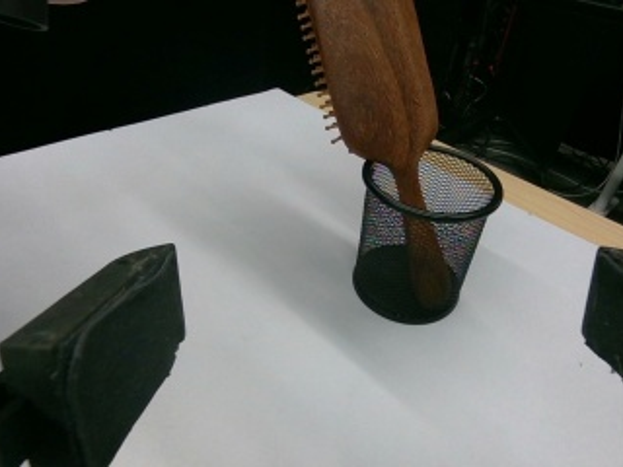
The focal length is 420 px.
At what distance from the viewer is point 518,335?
28.9cm

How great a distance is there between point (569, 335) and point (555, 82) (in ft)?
4.92

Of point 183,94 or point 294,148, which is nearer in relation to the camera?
point 294,148

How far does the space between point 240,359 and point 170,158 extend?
0.27m

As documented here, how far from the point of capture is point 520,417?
24.2cm

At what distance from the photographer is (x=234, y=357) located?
0.890 feet

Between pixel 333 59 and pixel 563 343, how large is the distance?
0.25 m

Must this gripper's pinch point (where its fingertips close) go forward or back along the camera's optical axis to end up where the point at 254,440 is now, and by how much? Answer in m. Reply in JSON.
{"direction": "forward", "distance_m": 0.119}

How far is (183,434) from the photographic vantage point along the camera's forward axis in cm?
23.2

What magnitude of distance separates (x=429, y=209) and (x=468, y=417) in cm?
14.8

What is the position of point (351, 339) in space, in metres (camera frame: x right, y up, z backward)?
(0.027, -0.071, -0.284)

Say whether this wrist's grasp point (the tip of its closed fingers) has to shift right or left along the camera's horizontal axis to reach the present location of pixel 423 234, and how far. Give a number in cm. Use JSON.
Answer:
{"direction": "right", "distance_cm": 4.9}

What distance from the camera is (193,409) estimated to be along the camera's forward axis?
0.799ft

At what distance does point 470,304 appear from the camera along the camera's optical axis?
311mm

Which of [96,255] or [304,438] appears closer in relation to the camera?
[304,438]

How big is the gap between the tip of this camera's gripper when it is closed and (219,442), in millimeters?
171

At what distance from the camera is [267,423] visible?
23.8 cm

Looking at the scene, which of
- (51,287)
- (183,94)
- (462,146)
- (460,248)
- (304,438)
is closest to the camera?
(304,438)

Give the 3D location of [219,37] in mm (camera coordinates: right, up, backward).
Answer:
(-201, 430, -944)

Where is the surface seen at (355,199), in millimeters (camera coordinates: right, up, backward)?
(44, 33, -413)

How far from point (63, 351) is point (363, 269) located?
252 millimetres

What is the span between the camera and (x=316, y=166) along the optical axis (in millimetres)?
459

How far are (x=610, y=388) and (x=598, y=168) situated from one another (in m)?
1.83

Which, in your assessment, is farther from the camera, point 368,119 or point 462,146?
point 462,146

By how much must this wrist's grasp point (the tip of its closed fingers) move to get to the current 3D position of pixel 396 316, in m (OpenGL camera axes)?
(0.042, -0.052, -0.182)

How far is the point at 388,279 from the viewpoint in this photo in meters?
0.28

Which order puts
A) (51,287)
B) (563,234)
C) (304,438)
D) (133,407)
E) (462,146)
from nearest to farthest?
1. (133,407)
2. (304,438)
3. (51,287)
4. (563,234)
5. (462,146)
